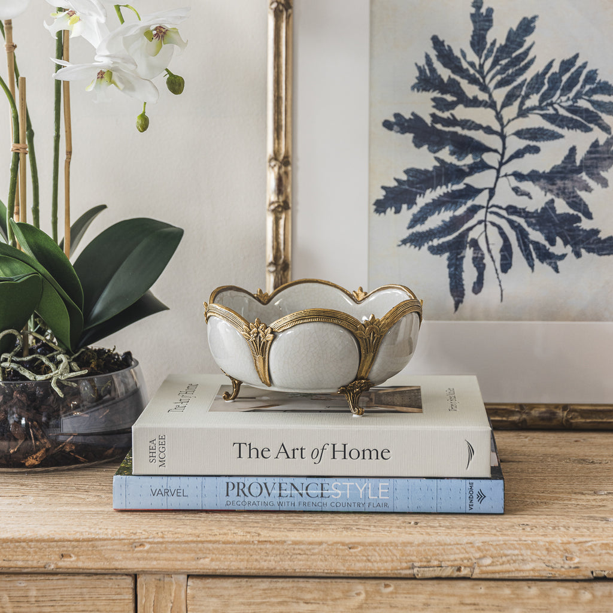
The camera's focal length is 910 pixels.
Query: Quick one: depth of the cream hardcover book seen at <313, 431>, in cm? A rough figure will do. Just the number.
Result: 72
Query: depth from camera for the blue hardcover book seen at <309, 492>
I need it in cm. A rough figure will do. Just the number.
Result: 72
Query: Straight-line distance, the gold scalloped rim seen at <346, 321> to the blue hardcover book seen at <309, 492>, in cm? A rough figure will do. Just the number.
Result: 14
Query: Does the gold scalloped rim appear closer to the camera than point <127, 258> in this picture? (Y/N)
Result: Y
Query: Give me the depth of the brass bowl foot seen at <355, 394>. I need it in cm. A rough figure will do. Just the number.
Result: 75
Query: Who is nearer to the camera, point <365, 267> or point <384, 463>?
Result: point <384, 463>
